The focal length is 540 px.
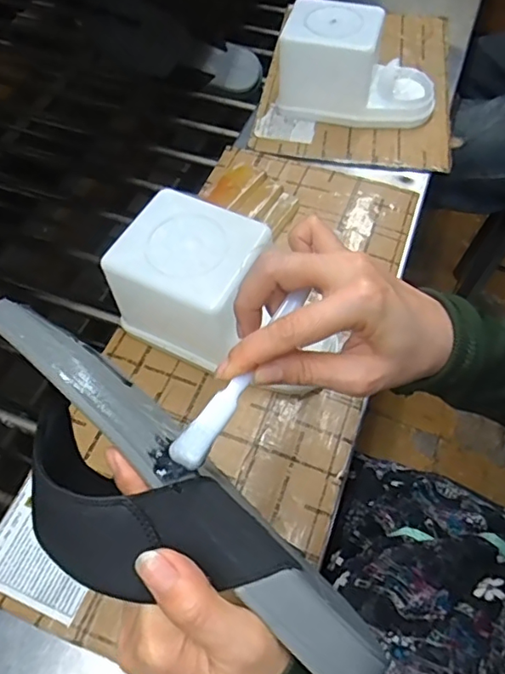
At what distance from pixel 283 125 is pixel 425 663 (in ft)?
1.857

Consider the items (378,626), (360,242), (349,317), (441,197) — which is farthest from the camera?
(441,197)

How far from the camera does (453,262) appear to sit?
1.607 metres

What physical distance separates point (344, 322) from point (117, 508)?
0.420 ft

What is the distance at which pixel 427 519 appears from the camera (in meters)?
0.495

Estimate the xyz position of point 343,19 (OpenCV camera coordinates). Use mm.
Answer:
(107, -376, 602)

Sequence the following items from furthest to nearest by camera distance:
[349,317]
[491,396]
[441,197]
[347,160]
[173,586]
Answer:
[441,197], [347,160], [491,396], [349,317], [173,586]

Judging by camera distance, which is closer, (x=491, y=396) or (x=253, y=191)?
(x=491, y=396)

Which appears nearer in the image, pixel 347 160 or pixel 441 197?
pixel 347 160

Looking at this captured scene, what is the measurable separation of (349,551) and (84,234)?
2.690ft

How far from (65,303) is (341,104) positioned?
1.310 ft

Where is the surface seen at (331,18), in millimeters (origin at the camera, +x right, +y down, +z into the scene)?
(93, -374, 598)

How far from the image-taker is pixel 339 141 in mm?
643

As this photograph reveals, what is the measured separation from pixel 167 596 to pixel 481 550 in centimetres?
32.9

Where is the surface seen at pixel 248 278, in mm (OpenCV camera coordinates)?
(-2, -30, 266)

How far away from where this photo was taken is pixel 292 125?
26.08 inches

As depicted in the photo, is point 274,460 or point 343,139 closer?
point 274,460

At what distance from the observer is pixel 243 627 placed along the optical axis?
8.94 inches

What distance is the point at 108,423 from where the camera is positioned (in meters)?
0.240

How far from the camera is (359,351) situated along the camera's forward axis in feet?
0.906

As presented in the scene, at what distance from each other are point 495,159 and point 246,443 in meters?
0.628

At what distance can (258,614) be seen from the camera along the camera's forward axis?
237mm

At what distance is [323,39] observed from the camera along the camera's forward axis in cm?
58.0
